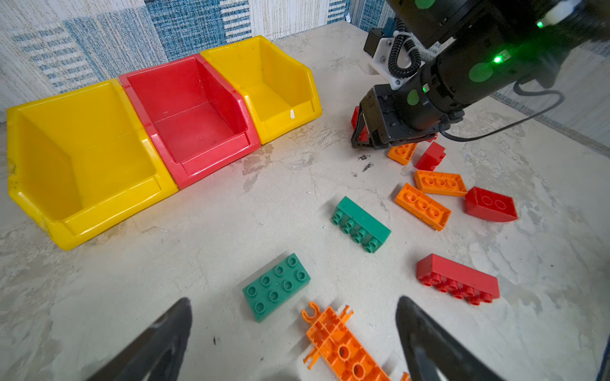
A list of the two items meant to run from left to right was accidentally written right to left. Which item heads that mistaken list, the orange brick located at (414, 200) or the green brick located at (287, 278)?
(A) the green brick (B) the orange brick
(B)

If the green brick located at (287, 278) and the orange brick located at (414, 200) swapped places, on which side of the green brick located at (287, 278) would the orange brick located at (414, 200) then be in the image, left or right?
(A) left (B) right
(A)

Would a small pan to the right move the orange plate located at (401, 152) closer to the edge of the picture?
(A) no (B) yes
(A)

